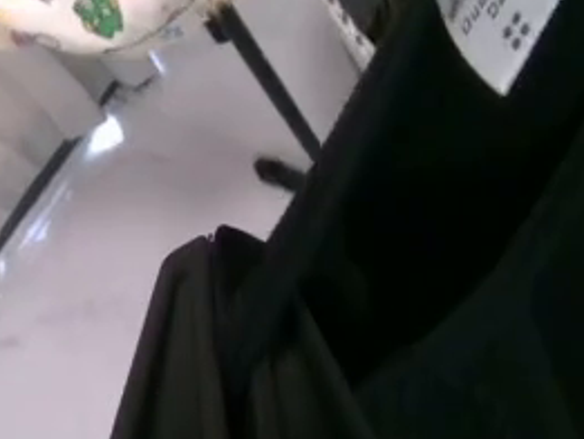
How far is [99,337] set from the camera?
4.194ft

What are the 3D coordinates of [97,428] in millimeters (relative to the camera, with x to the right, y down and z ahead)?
(-333, 361, 1182)

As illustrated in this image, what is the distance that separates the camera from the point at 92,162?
1.511m

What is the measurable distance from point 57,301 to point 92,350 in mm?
152

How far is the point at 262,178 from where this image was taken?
1282 millimetres

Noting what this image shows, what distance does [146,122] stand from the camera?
1.503 meters

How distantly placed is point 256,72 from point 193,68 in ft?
2.118

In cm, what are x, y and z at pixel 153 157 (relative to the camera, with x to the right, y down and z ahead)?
(-28.1, -12.2, 144.3)

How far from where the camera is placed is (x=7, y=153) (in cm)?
145.3

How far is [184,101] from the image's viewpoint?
1.485m

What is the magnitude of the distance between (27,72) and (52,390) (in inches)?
24.67

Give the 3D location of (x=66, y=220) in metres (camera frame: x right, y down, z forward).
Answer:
(-0.470, 0.002, 1.456)

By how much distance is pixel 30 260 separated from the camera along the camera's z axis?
56.64 inches

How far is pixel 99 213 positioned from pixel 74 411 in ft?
1.342

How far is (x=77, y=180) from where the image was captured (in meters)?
1.502

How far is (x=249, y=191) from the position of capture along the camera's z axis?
1.310m
